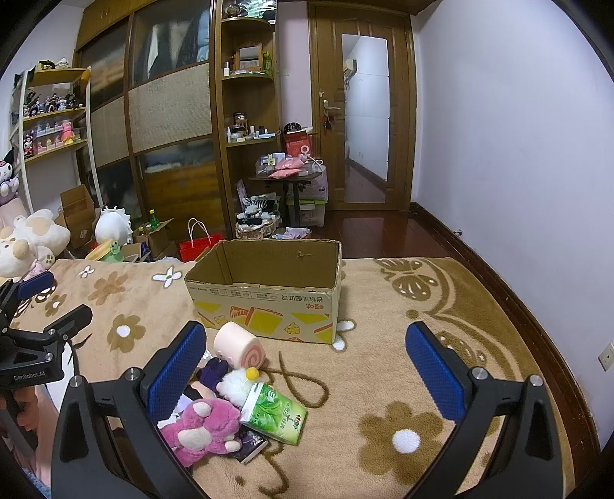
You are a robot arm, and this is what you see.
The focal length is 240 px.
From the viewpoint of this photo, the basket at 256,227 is 138.0cm away.
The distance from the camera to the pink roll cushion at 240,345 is 27.8cm.
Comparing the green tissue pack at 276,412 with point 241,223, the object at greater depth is point 241,223.
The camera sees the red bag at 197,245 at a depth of 102.4cm.
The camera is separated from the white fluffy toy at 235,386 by 24.1cm.
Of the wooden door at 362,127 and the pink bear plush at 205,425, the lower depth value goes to the pink bear plush.
